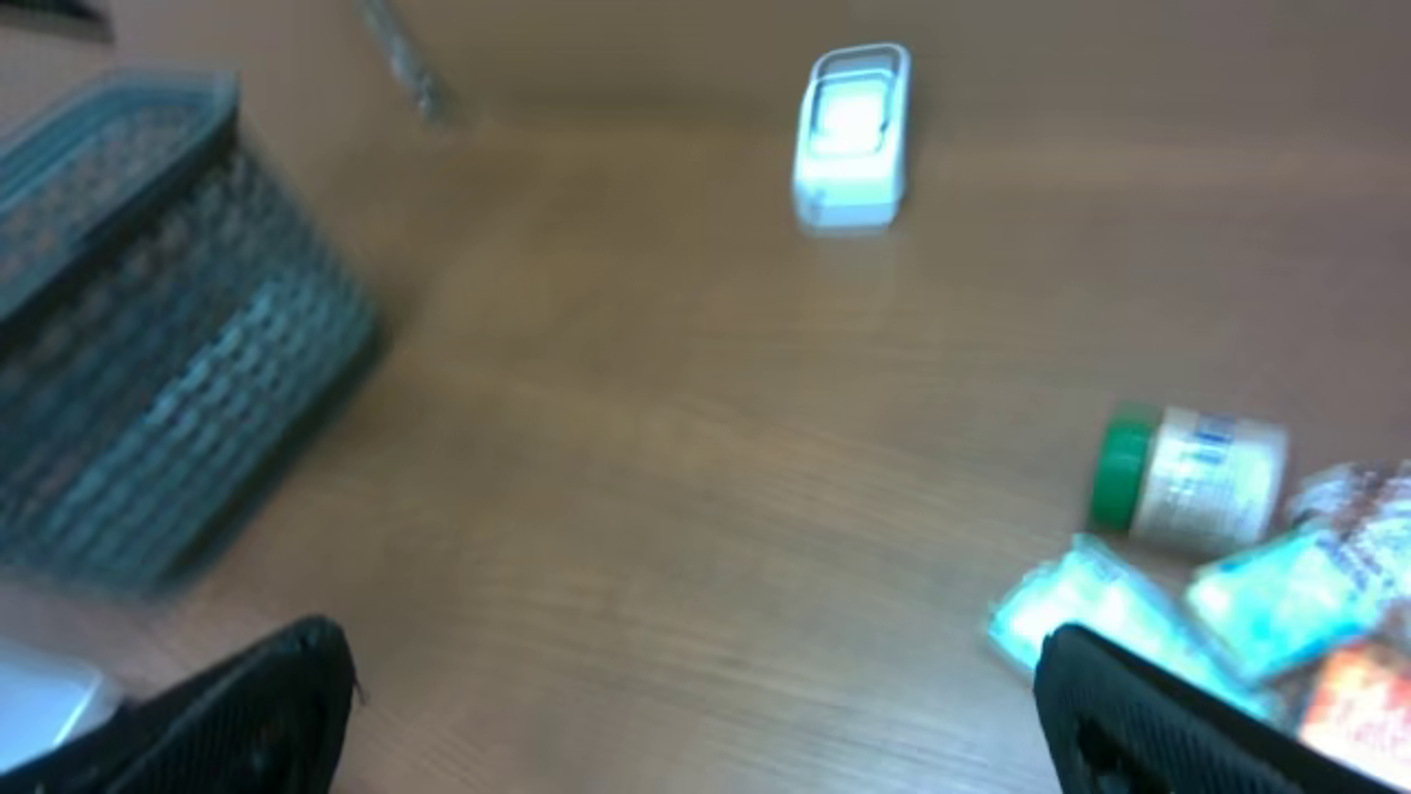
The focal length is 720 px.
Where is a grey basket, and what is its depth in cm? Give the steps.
Location: (188, 329)
Edges: (187, 78), (187, 565)
Apparent size = 565 − 78 = 487 px
Actual size ≈ 41.7 cm
Distance = focal length × actual size / apparent size = 720 × 41.7 / 487 = 61.7 cm
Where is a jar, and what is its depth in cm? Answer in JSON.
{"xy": [1187, 477], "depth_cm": 38.3}
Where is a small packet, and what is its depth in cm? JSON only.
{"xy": [1090, 592], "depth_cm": 39.6}
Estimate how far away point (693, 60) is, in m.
0.82
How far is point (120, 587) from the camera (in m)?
0.61
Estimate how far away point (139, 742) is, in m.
0.06
